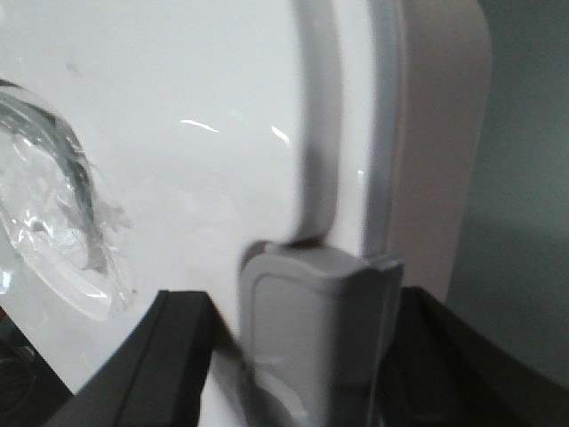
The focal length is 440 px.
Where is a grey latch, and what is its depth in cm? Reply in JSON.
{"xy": [321, 306], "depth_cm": 7.8}
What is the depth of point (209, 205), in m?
0.103
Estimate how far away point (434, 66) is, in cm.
7.8
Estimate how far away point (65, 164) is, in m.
0.136
